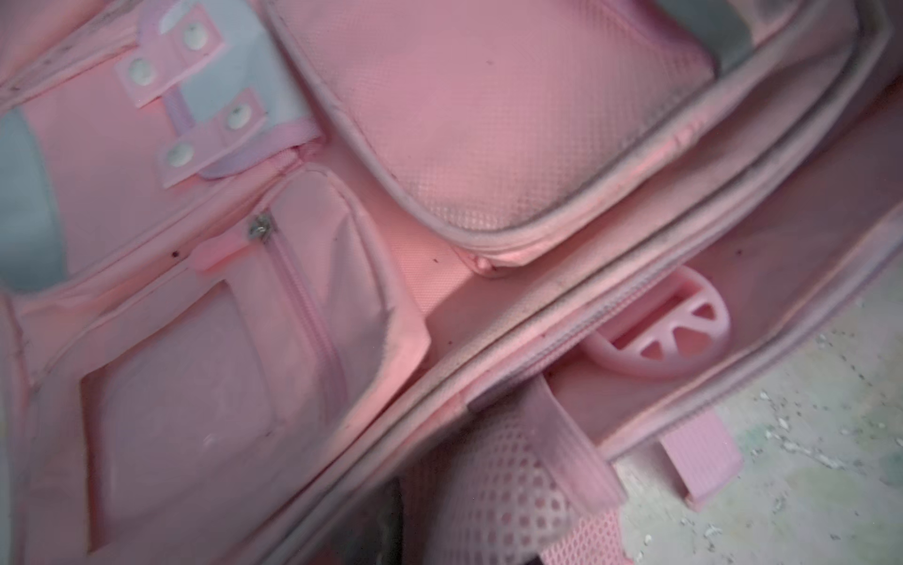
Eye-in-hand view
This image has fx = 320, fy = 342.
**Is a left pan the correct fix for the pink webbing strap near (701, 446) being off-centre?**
No.

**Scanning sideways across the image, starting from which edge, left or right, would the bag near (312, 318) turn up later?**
Right.

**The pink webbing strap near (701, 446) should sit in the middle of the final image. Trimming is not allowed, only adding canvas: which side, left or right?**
Right.

